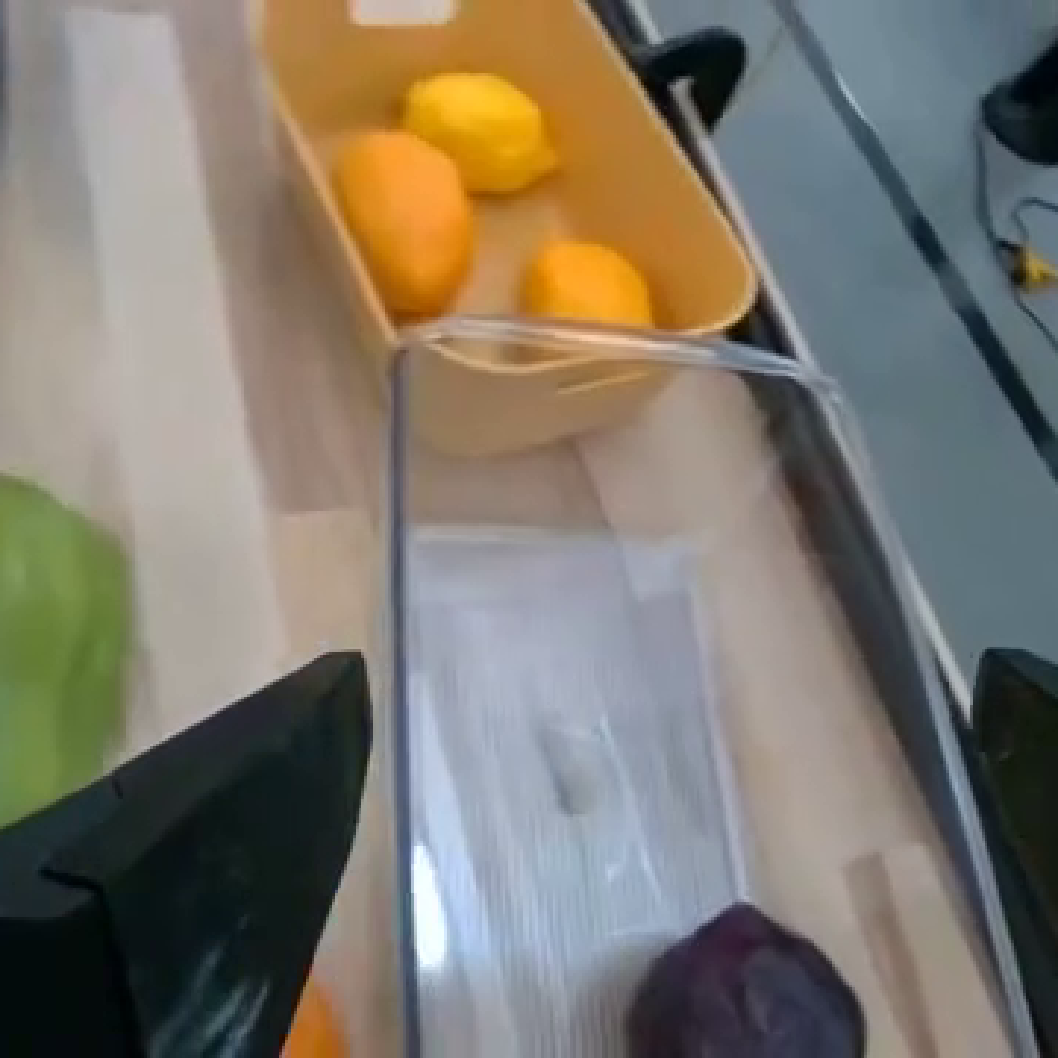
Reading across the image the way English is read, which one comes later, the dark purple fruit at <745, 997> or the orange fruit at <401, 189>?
the dark purple fruit

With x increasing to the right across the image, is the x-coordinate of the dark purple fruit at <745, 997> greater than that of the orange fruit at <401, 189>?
yes

